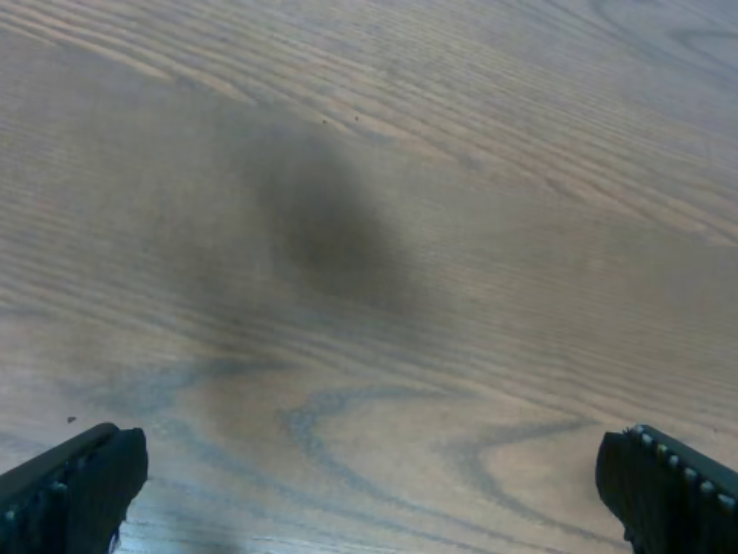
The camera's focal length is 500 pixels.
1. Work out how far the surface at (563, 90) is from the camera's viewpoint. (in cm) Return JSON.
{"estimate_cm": 45.3}
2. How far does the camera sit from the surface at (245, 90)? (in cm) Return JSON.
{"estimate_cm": 37.0}
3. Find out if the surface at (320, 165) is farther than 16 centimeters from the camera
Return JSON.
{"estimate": true}
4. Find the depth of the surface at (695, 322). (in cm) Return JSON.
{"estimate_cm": 40.6}
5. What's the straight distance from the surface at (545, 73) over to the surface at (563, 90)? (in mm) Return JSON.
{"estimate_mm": 23}
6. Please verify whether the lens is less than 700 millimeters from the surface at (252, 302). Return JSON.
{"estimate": true}
